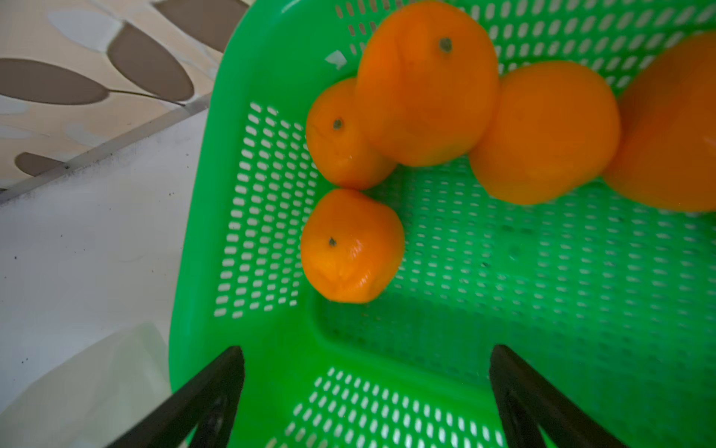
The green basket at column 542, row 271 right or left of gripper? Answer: right
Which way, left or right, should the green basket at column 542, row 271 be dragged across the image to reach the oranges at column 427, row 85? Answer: left
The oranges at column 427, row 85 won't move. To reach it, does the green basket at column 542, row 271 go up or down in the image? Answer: up
